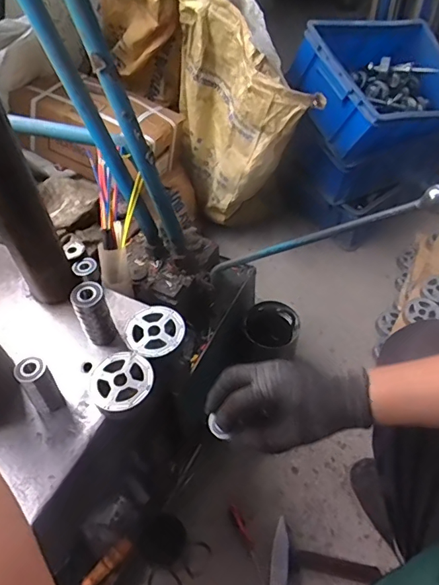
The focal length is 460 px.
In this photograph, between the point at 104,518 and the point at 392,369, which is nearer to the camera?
the point at 392,369

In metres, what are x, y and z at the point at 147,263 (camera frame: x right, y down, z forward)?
(-0.130, -0.052, 0.825)

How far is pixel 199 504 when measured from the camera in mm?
888

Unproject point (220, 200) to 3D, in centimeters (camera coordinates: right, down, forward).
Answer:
(0.3, -24.9, 125.1)

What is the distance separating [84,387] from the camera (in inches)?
23.82

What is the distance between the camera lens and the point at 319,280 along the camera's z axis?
4.191 ft

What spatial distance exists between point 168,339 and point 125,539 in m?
0.461

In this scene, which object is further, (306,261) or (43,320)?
(306,261)

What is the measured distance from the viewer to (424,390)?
18.31 inches

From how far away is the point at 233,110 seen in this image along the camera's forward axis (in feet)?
3.444

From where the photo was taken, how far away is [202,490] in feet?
2.949

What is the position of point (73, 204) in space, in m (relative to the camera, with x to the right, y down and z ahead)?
(-0.273, -0.165, 0.864)

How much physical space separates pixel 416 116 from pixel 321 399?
88.8 cm

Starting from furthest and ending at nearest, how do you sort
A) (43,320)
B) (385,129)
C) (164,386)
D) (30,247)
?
(385,129) > (164,386) > (43,320) > (30,247)

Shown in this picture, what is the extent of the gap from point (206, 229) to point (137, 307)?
2.452 feet

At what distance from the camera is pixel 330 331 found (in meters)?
1.183

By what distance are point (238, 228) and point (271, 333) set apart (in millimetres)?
447

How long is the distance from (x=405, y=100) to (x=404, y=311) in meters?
0.536

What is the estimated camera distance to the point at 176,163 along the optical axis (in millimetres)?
1322

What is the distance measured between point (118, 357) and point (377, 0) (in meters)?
1.410

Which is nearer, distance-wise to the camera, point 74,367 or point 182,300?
point 74,367

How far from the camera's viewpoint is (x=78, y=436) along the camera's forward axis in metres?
0.543

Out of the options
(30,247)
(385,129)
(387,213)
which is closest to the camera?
(387,213)
